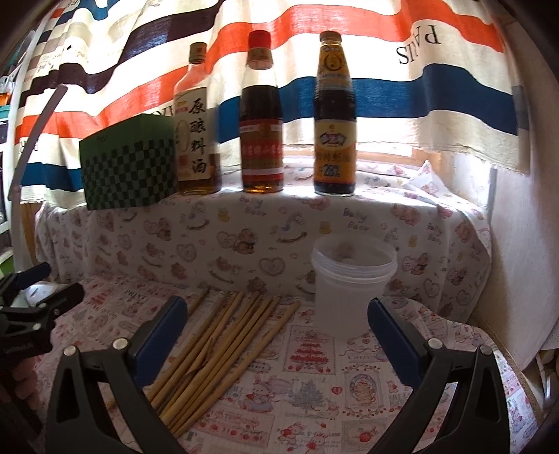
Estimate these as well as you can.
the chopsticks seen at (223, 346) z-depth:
21 cm
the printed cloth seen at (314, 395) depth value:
16 cm
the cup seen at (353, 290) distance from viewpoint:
19 cm
